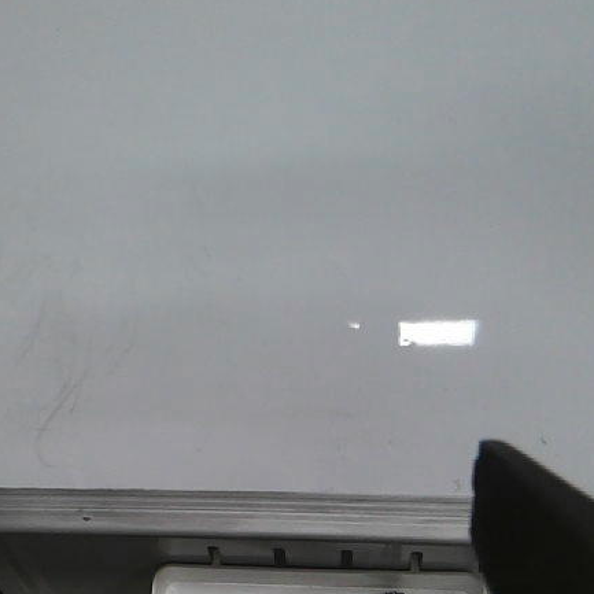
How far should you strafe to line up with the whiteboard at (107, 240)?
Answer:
That's 0.047 m left.
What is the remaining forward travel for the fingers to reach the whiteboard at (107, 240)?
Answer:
Still 0.186 m.
